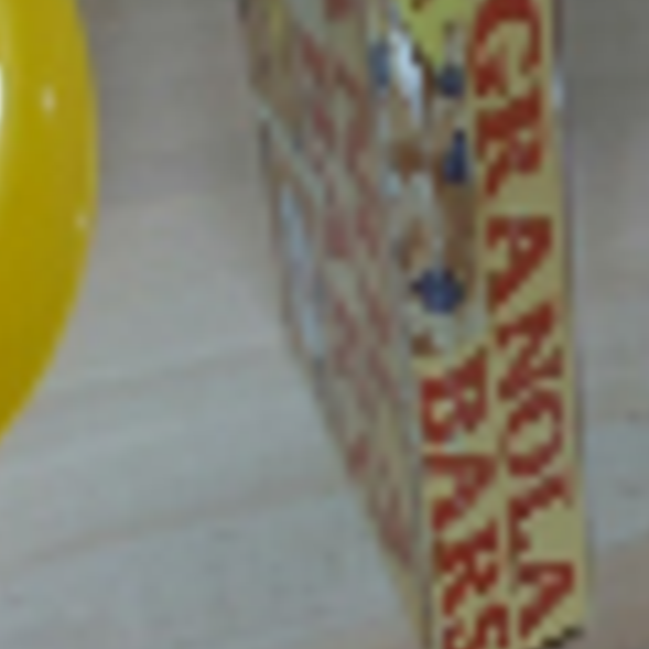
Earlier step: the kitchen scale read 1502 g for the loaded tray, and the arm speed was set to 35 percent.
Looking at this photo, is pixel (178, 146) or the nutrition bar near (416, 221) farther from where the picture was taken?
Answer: pixel (178, 146)
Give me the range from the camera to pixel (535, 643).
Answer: about 273 millimetres
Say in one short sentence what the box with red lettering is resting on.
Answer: The box is resting on a pale surface with a faint wood-like grain.
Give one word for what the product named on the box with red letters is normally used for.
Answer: Eating
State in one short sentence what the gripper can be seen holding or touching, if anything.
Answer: No gripper is clearly visible, so it can't be seen holding or touching anything.
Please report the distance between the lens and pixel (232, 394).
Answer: about 378 millimetres
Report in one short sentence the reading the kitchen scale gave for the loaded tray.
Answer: The kitchen scale read 1502 g.
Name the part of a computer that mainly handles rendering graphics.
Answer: The graphics processing unit (GPU)
